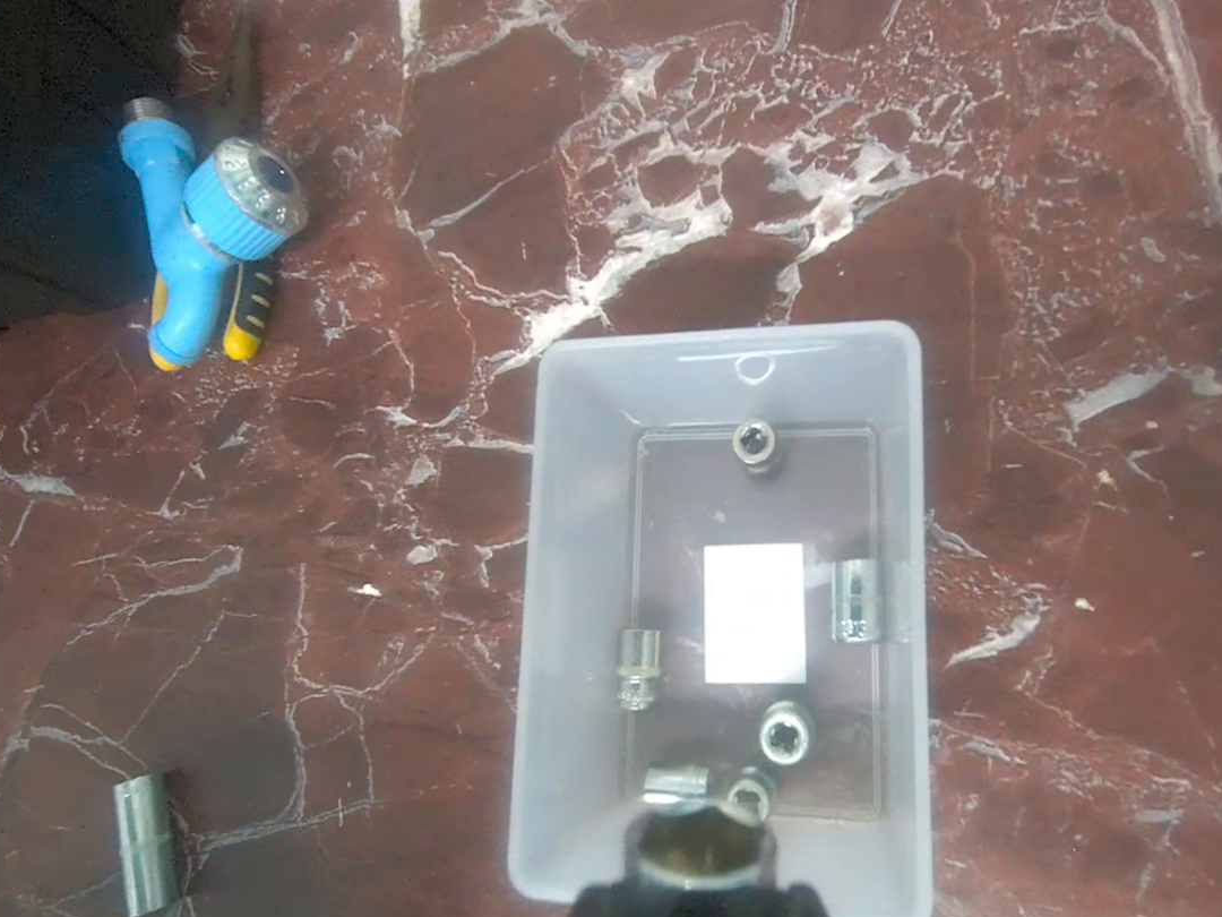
the label breadth = 3.6 cm
farther from lens, the storage box or the held socket = The storage box
the label at pixel (756, 613) ↔ the storage box at pixel (569, 643) distance = 7.0 cm
depth reading for the label = 27.2 cm
